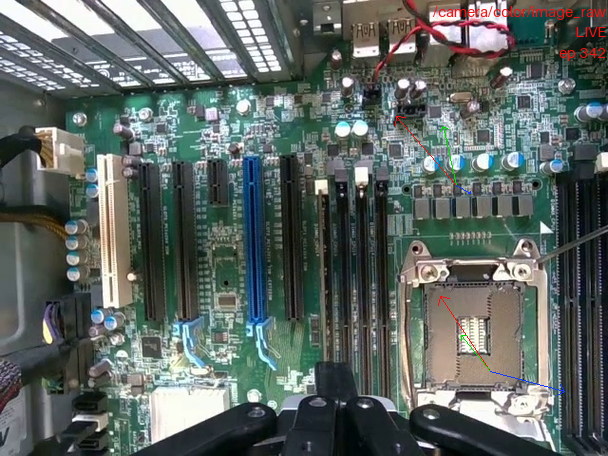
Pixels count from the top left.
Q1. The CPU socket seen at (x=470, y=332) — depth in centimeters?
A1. The CPU socket seen at (x=470, y=332) sits about 20.1 centimetres away.

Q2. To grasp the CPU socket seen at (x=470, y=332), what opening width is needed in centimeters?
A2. Something like 4.9 centimetres.

